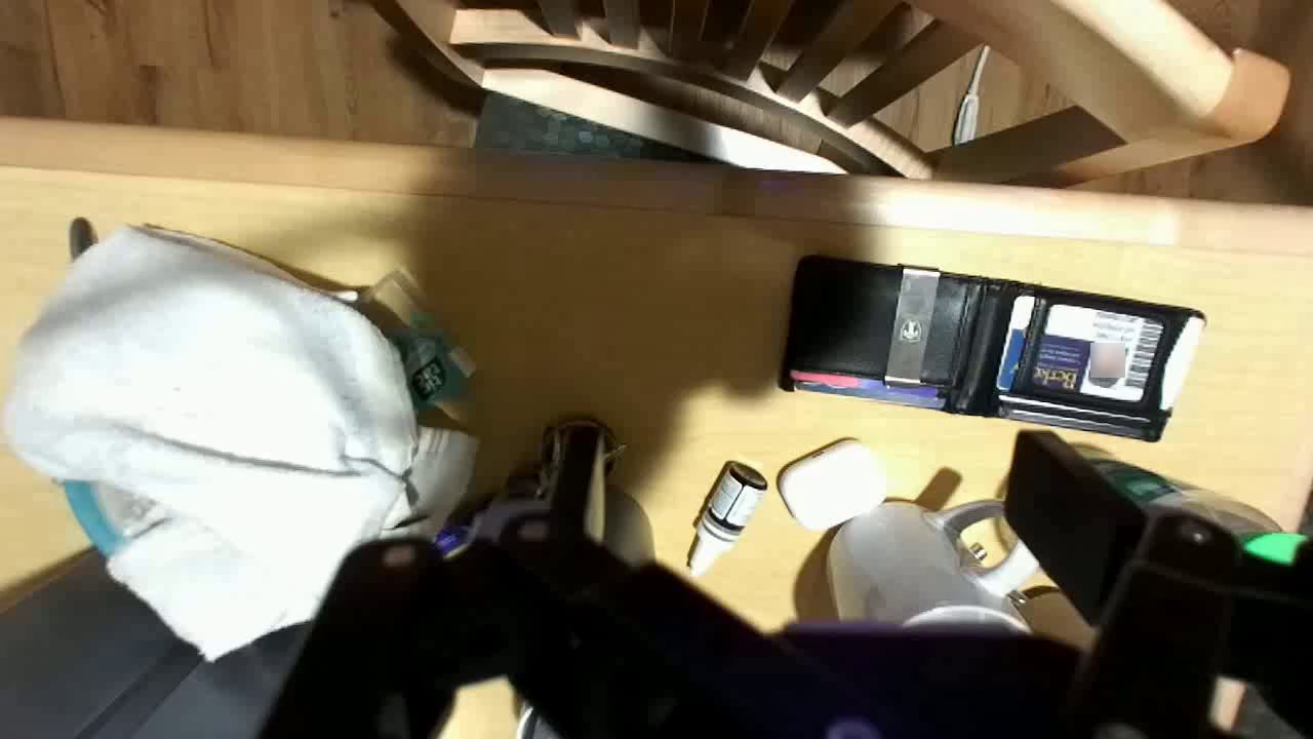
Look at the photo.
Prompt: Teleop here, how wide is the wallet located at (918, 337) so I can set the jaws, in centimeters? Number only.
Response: 7.9

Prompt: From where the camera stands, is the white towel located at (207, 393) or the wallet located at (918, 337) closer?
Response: white towel

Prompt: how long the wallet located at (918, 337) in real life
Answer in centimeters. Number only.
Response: 22.8

